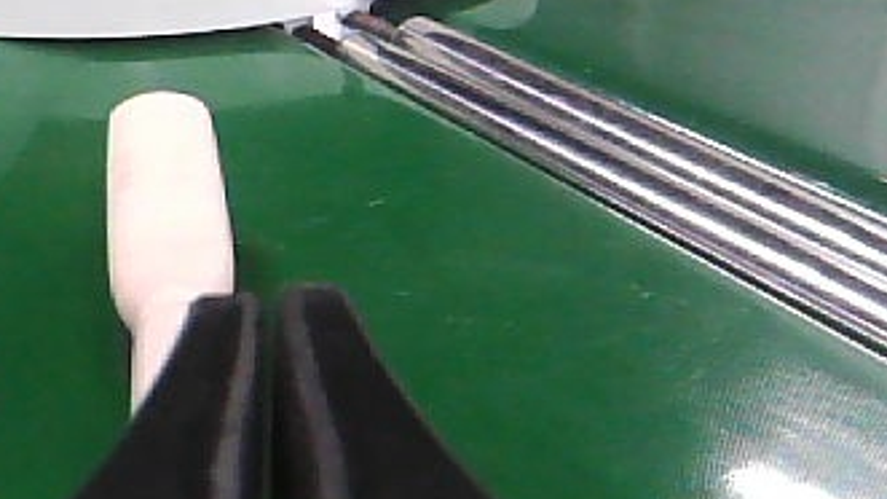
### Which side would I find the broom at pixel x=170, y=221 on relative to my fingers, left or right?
left

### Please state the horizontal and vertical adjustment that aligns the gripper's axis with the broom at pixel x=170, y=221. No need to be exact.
left 3 cm and down 12 cm

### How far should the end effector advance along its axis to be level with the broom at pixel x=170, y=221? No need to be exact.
roughly 26 cm

